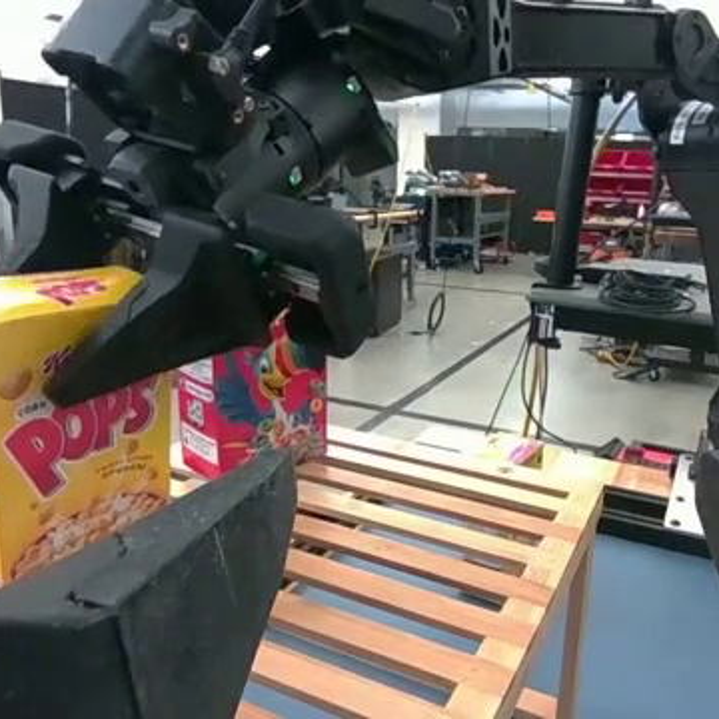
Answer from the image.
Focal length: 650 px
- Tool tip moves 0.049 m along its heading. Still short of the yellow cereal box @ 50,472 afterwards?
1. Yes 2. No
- 1
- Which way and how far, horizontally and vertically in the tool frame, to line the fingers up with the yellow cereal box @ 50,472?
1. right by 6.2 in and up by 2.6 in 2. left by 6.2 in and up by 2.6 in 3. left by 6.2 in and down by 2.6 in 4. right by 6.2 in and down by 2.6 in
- 3
